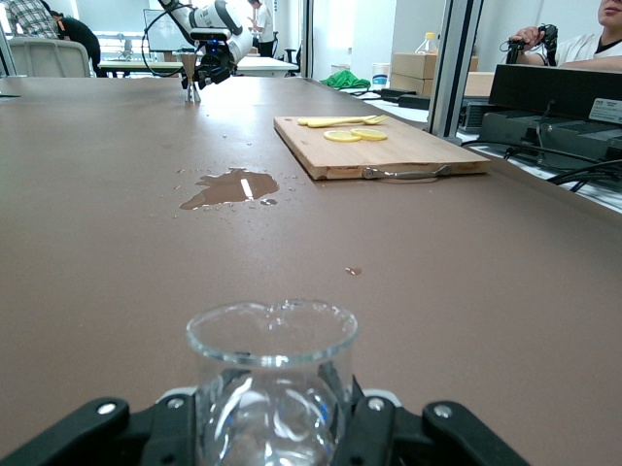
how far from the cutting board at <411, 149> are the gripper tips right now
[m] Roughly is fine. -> 0.43
